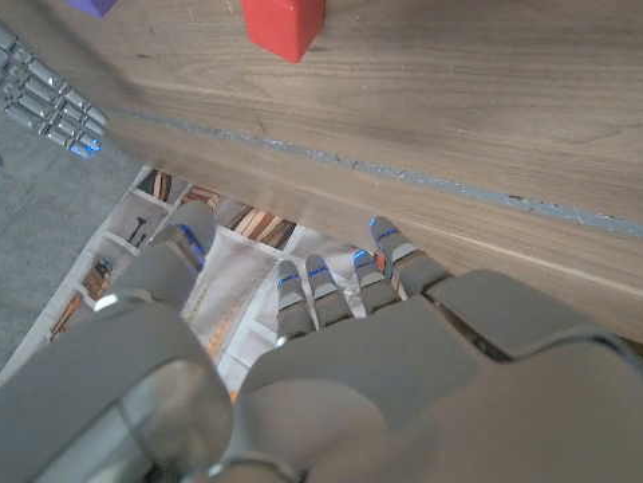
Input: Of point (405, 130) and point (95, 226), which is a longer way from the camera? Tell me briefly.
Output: Probably point (95, 226).
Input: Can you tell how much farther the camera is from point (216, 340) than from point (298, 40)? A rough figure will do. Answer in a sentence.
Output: It's 431 mm deeper.
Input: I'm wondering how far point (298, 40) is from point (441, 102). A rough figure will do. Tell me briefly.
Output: Straight line: 112 mm.
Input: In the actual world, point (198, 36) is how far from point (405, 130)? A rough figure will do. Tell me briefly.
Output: About 224 mm.
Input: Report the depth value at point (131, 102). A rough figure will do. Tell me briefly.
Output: Estimated at 564 mm.
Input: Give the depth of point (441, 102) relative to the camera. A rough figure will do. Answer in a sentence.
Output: Point (441, 102) sits about 227 mm away.
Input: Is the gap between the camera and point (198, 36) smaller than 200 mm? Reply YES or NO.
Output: NO
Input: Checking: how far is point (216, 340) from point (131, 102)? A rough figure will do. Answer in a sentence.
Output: My estimate is 444 mm.
